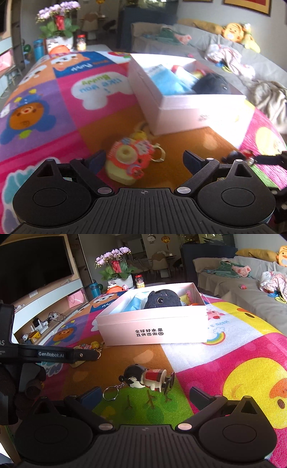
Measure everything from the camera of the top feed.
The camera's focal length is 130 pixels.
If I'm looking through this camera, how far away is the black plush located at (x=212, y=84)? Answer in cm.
~20.0 cm.
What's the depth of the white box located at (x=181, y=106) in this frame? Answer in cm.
~17.7 cm.
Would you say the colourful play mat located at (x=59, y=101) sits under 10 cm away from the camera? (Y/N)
N.
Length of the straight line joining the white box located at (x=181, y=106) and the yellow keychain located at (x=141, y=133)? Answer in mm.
~71 mm.
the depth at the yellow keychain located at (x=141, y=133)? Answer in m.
~0.201 m.
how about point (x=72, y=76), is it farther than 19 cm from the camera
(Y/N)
Y.
